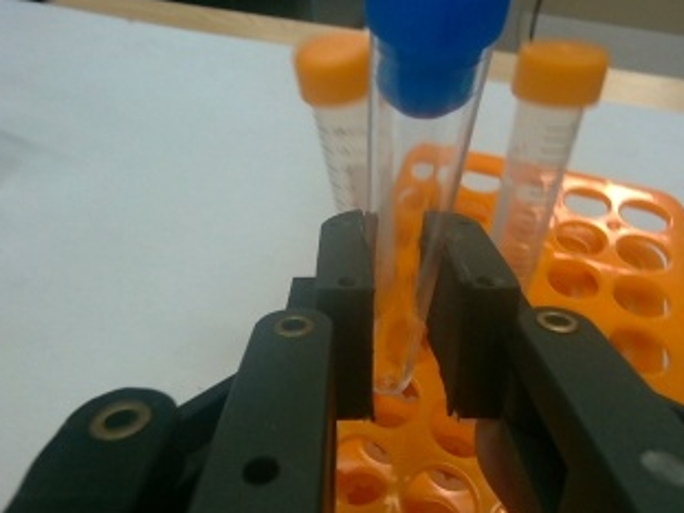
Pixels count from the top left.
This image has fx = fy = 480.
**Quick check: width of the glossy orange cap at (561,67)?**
Probably around 2.0 cm.

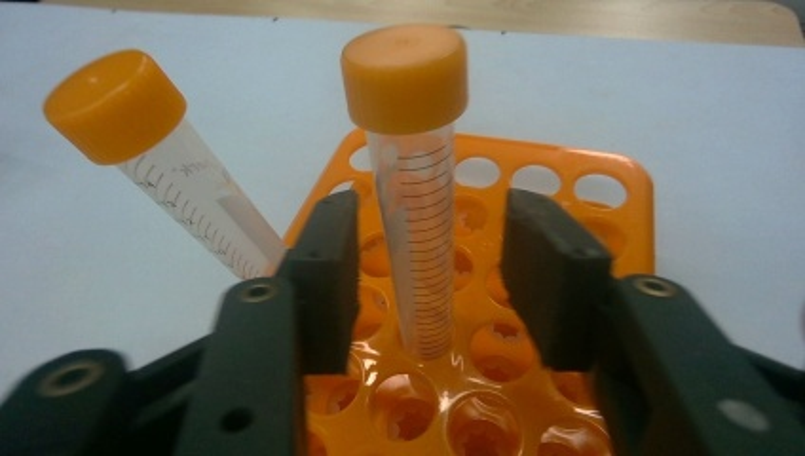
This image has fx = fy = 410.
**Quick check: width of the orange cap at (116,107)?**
Probably around 2.0 cm.

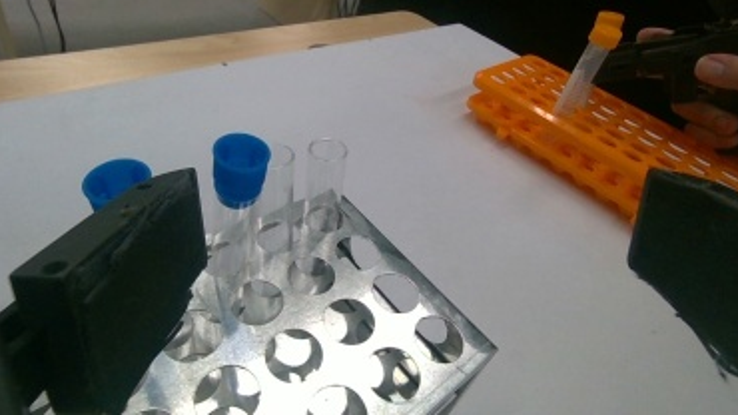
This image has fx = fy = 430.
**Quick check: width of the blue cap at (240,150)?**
Probably around 1.4 cm.

